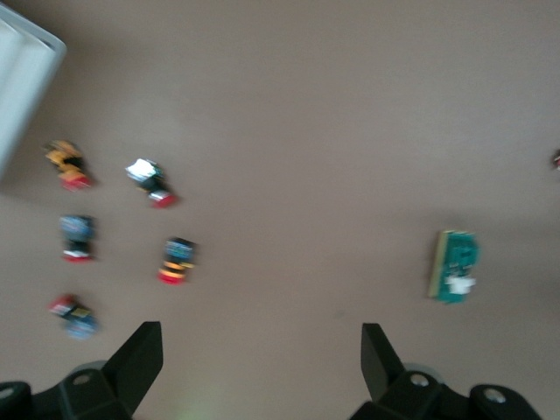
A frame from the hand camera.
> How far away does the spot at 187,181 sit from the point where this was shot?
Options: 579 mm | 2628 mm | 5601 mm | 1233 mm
579 mm
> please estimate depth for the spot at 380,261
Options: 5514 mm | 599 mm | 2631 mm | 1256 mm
599 mm
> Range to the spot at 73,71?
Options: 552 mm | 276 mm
552 mm
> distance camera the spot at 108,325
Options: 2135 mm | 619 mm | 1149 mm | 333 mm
619 mm
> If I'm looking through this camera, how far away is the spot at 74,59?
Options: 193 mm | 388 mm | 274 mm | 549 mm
549 mm
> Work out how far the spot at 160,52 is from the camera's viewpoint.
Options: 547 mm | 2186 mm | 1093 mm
547 mm
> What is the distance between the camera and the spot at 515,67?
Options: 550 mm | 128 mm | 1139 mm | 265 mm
550 mm
